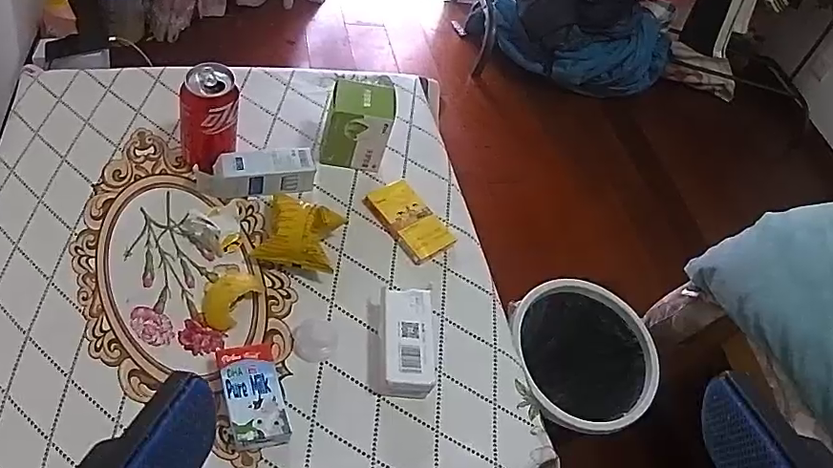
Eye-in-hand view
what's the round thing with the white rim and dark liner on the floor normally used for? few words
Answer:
holding trash
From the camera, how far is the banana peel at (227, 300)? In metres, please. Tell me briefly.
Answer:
It's about 0.496 metres away.
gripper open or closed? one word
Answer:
open
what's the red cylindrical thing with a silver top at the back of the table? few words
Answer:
a soda can
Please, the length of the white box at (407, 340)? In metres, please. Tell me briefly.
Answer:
Probably 0.102 metres.
